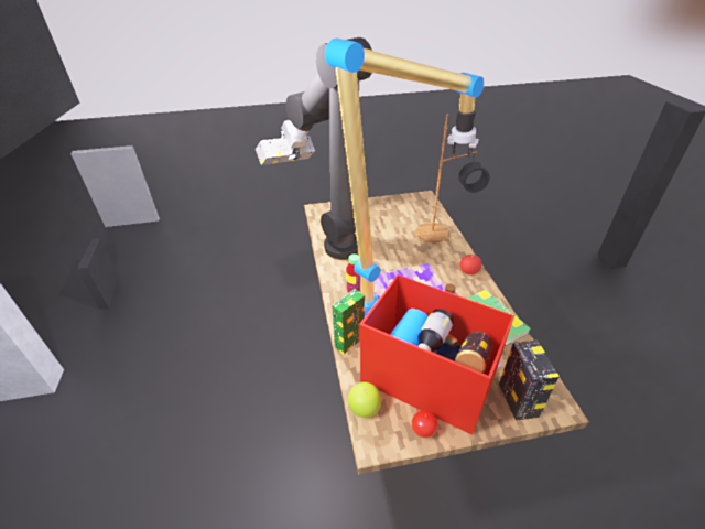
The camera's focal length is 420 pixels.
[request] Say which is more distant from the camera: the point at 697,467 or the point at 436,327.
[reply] the point at 697,467
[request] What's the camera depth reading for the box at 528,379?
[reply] 930 mm
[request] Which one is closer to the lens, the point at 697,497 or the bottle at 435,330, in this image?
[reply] the bottle at 435,330
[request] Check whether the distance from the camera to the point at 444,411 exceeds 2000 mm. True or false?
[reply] false
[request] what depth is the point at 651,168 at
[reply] 2272 mm
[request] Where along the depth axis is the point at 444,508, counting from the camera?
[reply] 1595 mm
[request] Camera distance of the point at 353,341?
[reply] 1178 mm
